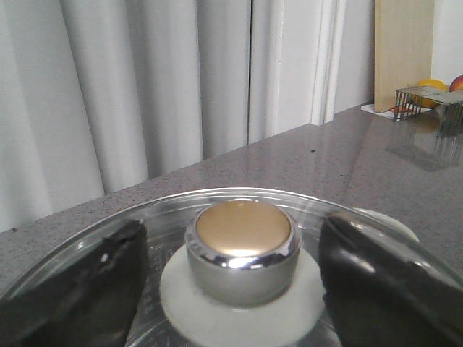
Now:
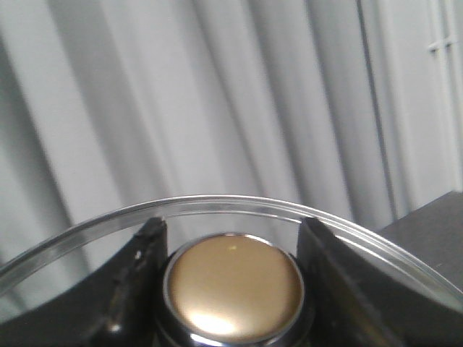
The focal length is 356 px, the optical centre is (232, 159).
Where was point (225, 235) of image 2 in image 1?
moved
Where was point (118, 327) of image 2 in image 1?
on the gripper
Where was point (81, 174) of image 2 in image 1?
out of view
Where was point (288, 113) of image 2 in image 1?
out of view
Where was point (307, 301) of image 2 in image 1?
on the gripper
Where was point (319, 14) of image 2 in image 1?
out of view
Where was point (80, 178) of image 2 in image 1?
out of view
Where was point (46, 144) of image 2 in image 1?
out of view
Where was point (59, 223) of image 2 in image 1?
out of view
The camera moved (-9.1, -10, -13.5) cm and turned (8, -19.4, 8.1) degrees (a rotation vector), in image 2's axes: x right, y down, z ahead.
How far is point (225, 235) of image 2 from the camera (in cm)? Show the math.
Match in image 1: it moved, so can't triangulate
Depth by eye ≈ 10.7 cm
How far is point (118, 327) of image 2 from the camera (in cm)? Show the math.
Match in image 1: it moves with the camera, so can't triangulate
Depth by eye ≈ 7.1 cm
